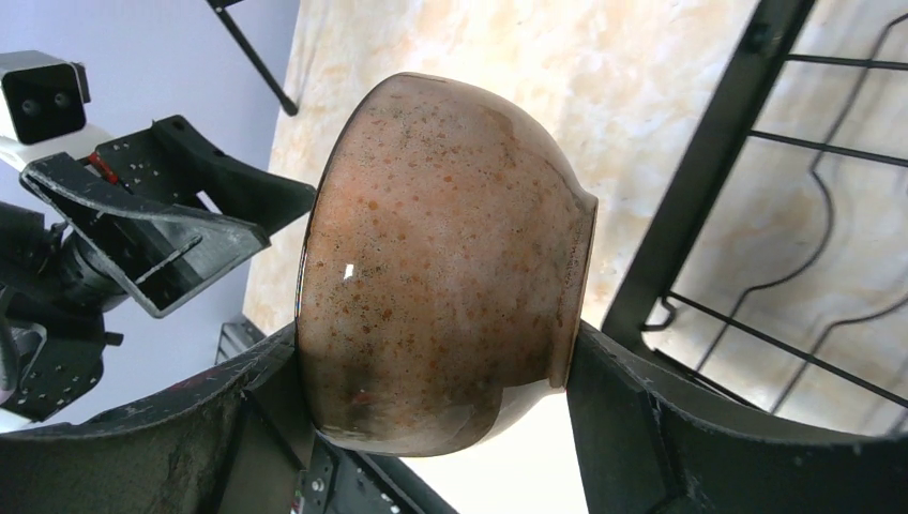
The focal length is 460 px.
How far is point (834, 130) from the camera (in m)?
0.224
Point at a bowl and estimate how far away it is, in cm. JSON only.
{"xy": [449, 232], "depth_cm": 10.6}
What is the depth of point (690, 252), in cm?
24.1
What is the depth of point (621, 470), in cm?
9.4
